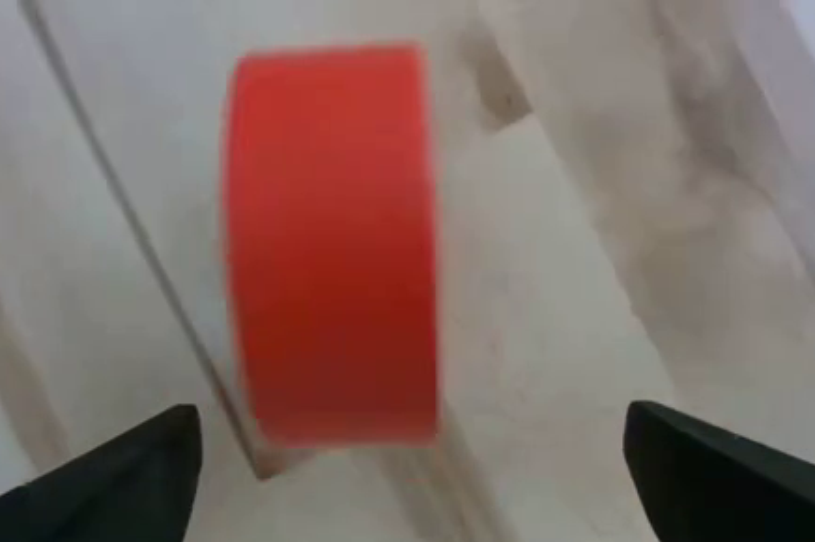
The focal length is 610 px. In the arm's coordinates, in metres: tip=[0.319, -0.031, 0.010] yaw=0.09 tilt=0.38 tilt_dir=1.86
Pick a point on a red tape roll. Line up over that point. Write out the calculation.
Red tape roll: pixel (335, 243)
Spot straight below the gripper: (428, 421)
Gap right in the image ≈ -0.014 m
Gap up in the image ≈ 0.031 m
Image right, in the arm's axes = (cos(yaw), sin(yaw)) = (cos(0.09), sin(0.09)) = (0.996, 0.090)
Image up, in the arm's axes = (-sin(yaw), cos(yaw)) = (-0.090, 0.996)
Move = gap right * image right + gap up * image up = -0.014 * (0.996, 0.090) + 0.031 * (-0.090, 0.996) = (-0.017, 0.030) m
Goal = tip + move = (0.319, -0.031) + (-0.017, 0.030) = (0.302, -0.001) m
Distance to move = sqrt((-0.017)^2 + 0.030^2) = 0.034 m
Lined up before the move (within 0.02 m)? 0.034 >= 0.02, so no
